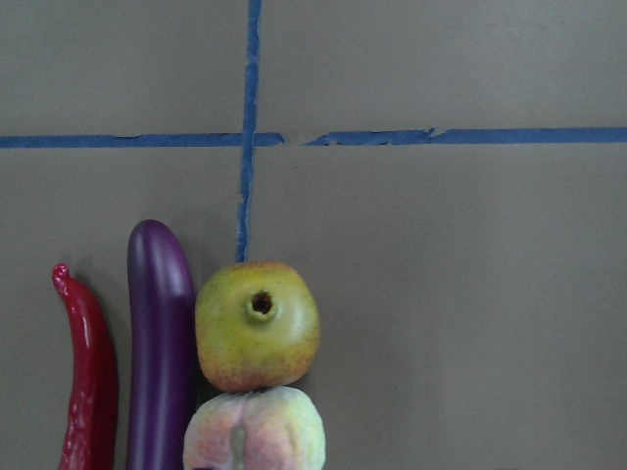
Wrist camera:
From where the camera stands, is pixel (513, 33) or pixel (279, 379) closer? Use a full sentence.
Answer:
Comparing pixel (513, 33) and pixel (279, 379), the smaller distance from the camera belongs to pixel (279, 379).
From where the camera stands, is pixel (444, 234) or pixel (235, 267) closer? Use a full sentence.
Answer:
Comparing pixel (444, 234) and pixel (235, 267), the smaller distance from the camera belongs to pixel (235, 267).
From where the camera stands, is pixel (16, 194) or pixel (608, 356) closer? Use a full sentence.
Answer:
Comparing pixel (16, 194) and pixel (608, 356), the smaller distance from the camera belongs to pixel (608, 356).
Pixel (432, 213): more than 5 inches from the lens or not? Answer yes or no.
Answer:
yes
